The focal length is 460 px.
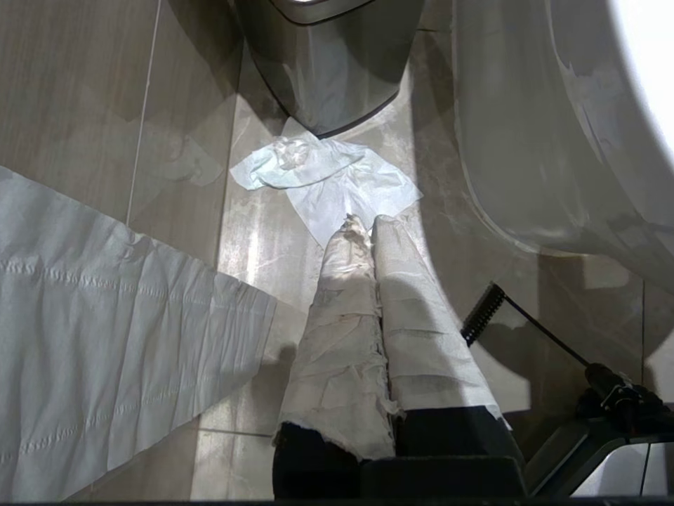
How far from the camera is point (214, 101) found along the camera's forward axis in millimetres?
598

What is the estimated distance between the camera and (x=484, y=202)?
0.638m

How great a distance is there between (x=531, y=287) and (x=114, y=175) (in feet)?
1.776

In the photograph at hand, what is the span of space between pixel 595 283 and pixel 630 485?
330mm

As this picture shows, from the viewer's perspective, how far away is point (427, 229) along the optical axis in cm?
65.8

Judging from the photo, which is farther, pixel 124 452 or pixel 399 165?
pixel 399 165

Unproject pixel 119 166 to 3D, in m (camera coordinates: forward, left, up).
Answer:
(0.365, 0.177, 0.070)

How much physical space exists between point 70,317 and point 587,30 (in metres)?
0.317

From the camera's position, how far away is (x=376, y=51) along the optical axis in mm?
508

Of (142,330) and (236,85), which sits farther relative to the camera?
(236,85)

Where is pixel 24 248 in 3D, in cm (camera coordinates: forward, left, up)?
(12.3, 8.7, 0.1)

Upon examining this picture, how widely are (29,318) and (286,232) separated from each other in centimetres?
53.8

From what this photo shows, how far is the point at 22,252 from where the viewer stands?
0.403 ft

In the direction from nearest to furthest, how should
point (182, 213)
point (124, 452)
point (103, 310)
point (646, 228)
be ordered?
point (103, 310) → point (124, 452) → point (646, 228) → point (182, 213)

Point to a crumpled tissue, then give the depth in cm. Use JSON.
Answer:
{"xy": [326, 175], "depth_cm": 66.8}

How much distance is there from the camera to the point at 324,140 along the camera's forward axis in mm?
667

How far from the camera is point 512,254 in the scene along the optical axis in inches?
25.55

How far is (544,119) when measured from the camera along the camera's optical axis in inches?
16.91
